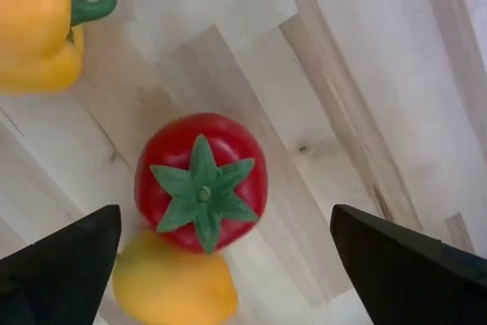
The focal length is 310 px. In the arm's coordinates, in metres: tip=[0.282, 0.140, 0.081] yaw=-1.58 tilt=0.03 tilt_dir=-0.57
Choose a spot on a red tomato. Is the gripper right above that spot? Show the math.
Red tomato: at (201, 182)
Spot straight below the gripper: (227, 187)
Gap right in the picture ≈ -0.011 m
Gap up in the picture ≈ 0.001 m
Picture right, in the arm's axes = (cos(yaw), sin(yaw)) = (cos(-1.58), sin(-1.58)) = (-0.009, -1.000)
Picture up, in the arm's axes = (-sin(yaw), cos(yaw)) = (1.000, -0.009)
Move = gap right × picture right + gap up × picture up = -0.011 × (-0.009, -1.000) + 0.001 × (1.000, -0.009) = (0.001, 0.011) m
Target = tip + move = (0.282, 0.140) + (0.001, 0.011) = (0.283, 0.151) m
Distance to move = √(0.001² + 0.011²) = 0.011 m
Lined up (within 0.02 m)? 0.011 < 0.02, so yes
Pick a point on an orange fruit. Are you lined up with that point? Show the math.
Orange fruit: at (173, 284)
Spot straight below the gripper: (227, 187)
Gap right in the picture ≈ -0.026 m
Gap up in the picture ≈ -0.061 m
Picture right, in the arm's axes = (cos(yaw), sin(yaw)) = (cos(-1.58), sin(-1.58)) = (-0.009, -1.000)
Picture up, in the arm's axes = (-sin(yaw), cos(yaw)) = (1.000, -0.009)
Move = gap right × picture right + gap up × picture up = -0.026 × (-0.009, -1.000) + (-0.061) × (1.000, -0.009) = (-0.061, 0.027) m
Target = tip + move = (0.282, 0.140) + (-0.061, 0.027) = (0.221, 0.167) m
Distance to move = √((-0.061)² + 0.027²) = 0.067 m
Lined up (within 0.02 m)? 0.067 ≥ 0.02, so no
